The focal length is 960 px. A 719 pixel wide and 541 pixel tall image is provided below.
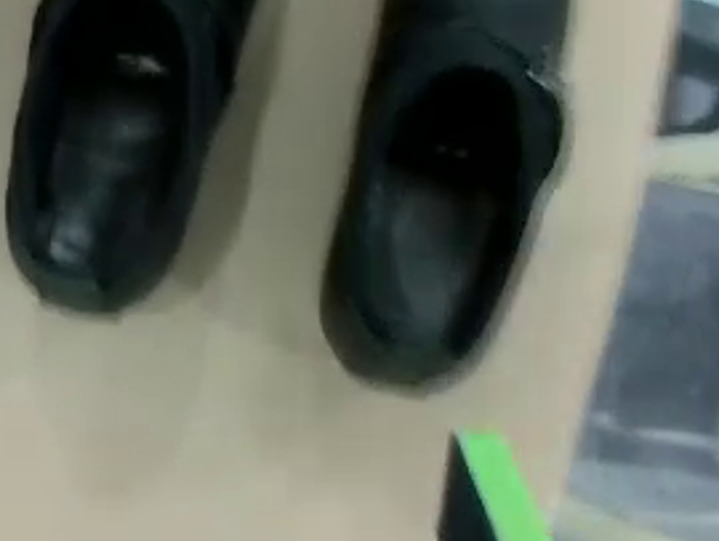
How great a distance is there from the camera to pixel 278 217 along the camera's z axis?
16.57 inches

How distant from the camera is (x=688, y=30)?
0.949m

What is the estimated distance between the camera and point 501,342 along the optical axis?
43.4cm

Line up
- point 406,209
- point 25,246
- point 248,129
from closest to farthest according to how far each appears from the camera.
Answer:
point 25,246, point 406,209, point 248,129

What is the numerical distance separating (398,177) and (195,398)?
0.435 feet

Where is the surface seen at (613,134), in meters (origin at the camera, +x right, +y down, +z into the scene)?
(0.119, -0.060, 0.438)

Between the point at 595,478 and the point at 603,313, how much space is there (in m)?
1.000

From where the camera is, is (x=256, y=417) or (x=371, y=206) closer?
(x=371, y=206)

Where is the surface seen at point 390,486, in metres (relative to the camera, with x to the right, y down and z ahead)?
(0.016, 0.097, 0.432)

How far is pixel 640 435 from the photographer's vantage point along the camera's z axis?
1.377 m

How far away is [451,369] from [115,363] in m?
0.154

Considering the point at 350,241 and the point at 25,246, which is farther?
the point at 350,241

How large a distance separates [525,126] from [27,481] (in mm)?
263

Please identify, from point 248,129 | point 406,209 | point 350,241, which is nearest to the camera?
point 350,241

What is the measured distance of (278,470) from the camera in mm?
425

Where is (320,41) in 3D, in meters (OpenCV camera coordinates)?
(-0.016, -0.100, 0.420)

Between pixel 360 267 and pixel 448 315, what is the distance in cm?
4.1

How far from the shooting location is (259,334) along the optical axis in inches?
16.60

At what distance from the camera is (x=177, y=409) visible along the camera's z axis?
419 mm

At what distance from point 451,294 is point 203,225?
11.7cm

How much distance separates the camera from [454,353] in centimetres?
34.9

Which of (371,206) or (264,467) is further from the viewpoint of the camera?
(264,467)

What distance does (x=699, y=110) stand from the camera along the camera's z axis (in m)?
1.293
